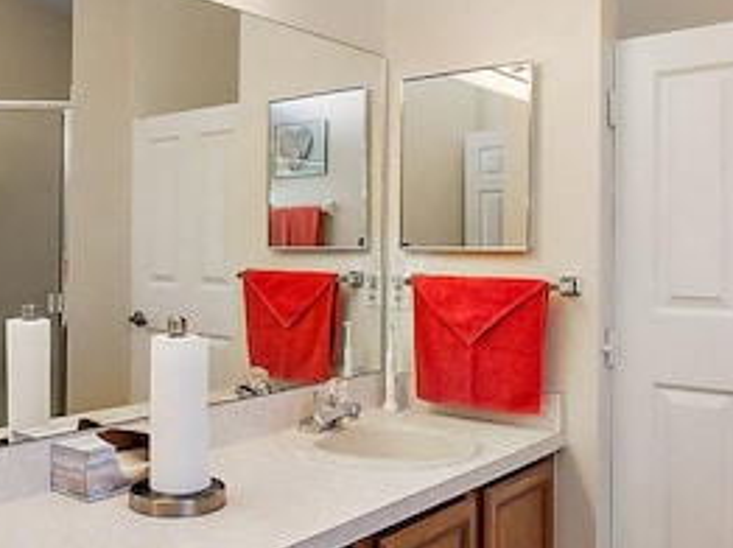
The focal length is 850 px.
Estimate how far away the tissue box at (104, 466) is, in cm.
159.4
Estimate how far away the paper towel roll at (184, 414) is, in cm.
151.8
